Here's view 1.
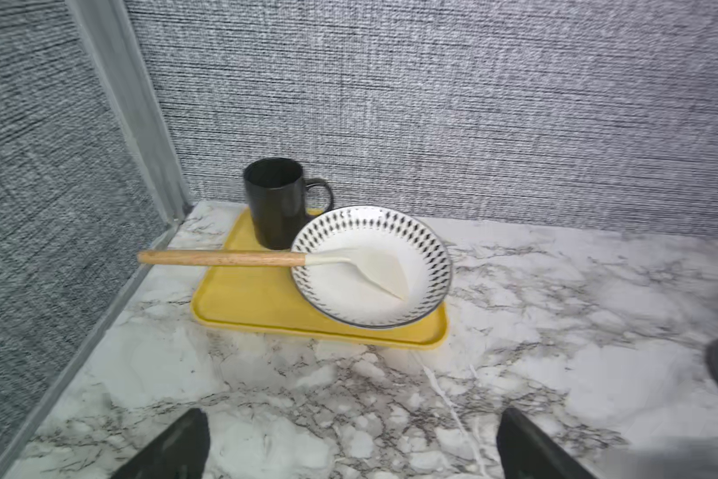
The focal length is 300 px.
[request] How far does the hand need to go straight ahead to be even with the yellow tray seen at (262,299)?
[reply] 23.5 centimetres
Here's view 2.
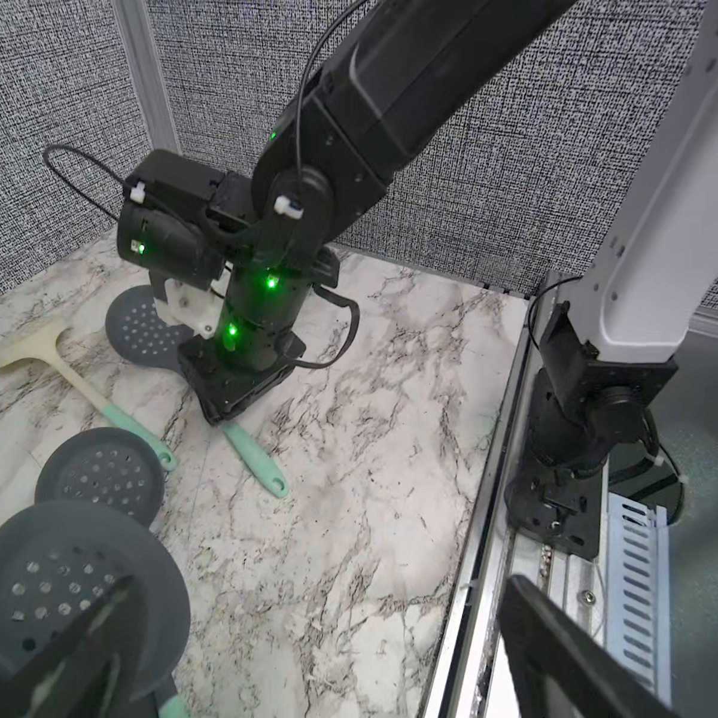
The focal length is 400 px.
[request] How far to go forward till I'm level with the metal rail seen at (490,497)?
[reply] 21.8 centimetres
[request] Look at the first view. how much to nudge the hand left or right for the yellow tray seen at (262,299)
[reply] 10.2 centimetres left
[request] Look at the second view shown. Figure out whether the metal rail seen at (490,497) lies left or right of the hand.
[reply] right
